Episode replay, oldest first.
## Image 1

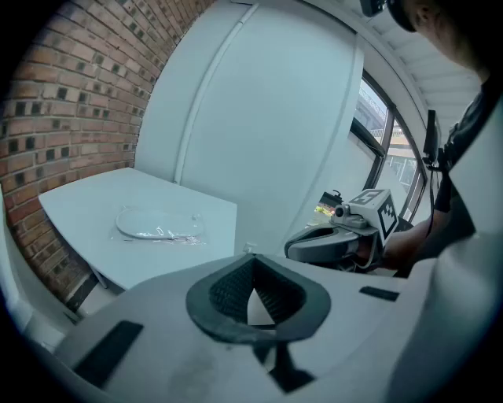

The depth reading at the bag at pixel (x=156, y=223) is 13 inches.
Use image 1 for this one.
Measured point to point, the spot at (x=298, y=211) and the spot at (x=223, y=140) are 28 inches apart.
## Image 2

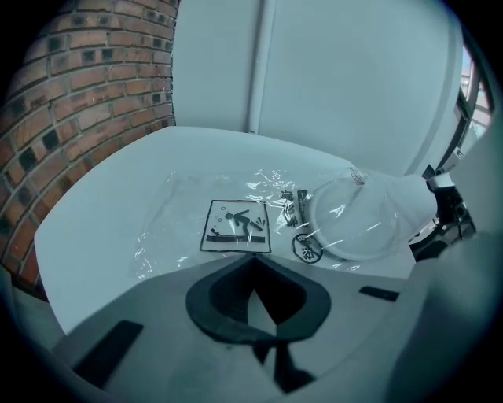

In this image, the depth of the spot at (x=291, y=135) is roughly 18 inches.
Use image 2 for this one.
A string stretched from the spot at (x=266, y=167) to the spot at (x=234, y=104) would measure 15 inches.
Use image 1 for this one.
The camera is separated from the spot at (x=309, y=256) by 5 inches.
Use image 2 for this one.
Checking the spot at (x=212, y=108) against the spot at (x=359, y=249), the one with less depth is the spot at (x=359, y=249).
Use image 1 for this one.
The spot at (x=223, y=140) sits 26 inches from the camera.
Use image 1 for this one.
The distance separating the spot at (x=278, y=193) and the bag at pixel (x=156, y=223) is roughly 28 inches.
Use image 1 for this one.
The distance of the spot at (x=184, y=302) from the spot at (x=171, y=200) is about 22 inches.
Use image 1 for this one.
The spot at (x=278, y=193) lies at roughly 32 inches from the camera.
